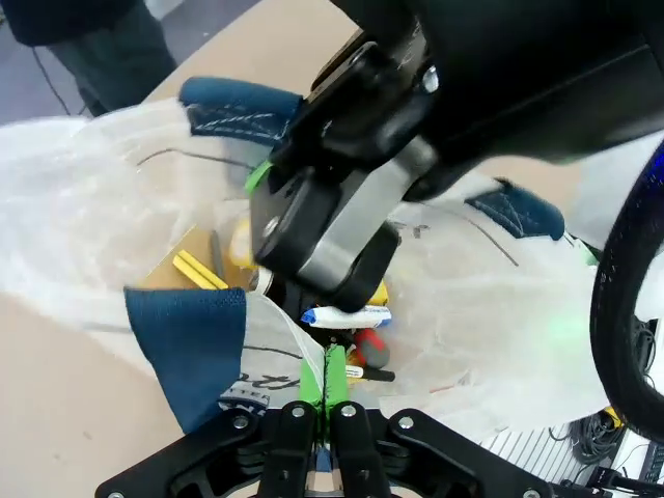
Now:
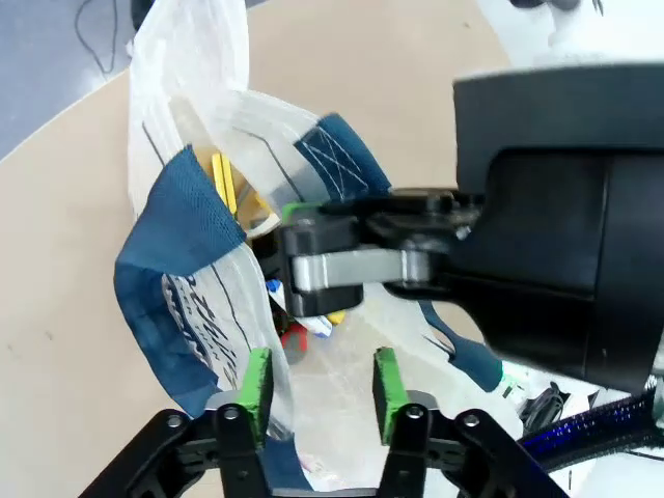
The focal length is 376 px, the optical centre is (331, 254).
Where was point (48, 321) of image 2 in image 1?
[82, 423]
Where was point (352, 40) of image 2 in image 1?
[276, 65]
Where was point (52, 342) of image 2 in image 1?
[92, 442]
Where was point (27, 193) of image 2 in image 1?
[30, 311]
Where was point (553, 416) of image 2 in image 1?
[648, 352]
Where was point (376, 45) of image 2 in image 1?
[300, 59]
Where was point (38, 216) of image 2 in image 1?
[45, 328]
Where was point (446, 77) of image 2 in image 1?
hidden
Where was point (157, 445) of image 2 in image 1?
on the gripper
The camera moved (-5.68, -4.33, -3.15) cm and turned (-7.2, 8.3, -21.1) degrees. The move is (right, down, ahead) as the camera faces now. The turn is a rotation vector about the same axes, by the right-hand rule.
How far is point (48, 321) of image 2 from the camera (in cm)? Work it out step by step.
Same point in image 1: (82, 423)
Lens distortion: too large to triangulate
Depth by eye ~ 32.3 cm
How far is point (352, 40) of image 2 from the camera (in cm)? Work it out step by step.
Same point in image 1: (276, 65)
Lens distortion: too large to triangulate
Depth by eye ~ 43.7 cm
